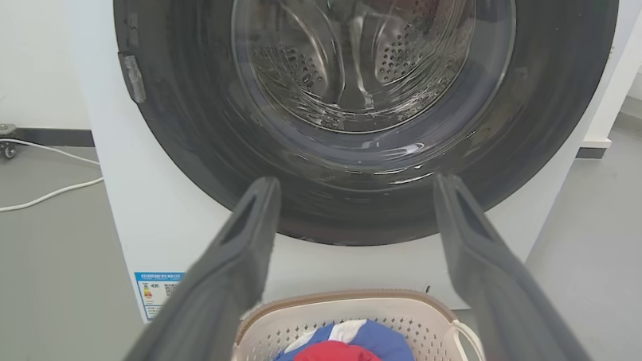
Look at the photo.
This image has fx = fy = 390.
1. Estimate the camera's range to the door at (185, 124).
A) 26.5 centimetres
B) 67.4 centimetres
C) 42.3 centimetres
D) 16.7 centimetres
C
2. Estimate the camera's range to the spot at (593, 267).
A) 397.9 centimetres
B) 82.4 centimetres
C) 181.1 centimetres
B
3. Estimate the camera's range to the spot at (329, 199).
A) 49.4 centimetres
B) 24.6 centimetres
A
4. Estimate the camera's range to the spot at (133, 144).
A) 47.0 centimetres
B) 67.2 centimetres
A
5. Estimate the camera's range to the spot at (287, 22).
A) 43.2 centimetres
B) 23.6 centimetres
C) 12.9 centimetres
A
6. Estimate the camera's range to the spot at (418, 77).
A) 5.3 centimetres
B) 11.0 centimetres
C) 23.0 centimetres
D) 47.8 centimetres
D
